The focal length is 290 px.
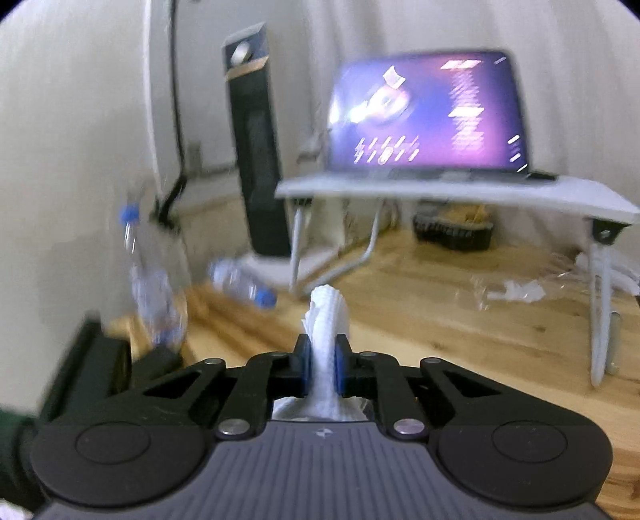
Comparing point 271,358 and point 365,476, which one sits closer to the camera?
point 365,476

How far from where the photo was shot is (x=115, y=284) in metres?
0.561

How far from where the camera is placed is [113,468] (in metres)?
0.036

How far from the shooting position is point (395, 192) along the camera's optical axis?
0.899 feet

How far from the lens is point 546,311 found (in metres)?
0.376

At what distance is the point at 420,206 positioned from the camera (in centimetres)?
66.7

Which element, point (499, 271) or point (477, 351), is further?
point (499, 271)

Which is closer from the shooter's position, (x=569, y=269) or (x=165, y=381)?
(x=165, y=381)

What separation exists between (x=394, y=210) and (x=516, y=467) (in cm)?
70.6

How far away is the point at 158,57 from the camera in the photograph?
1.679 feet

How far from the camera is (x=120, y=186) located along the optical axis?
537 millimetres

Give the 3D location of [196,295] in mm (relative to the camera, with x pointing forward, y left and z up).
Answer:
(597, 269, -50)

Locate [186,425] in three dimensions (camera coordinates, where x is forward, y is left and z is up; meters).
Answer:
(0.054, 0.030, -0.034)

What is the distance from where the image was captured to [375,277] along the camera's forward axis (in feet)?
1.924

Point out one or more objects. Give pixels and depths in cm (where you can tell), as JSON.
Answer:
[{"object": "black tower", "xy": [256, 152]}, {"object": "white paper tissue", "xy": [326, 320], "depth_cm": 13.2}]

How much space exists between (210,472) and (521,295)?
529mm

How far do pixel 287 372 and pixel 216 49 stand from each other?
34.86 inches

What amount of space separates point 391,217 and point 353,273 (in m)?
0.200
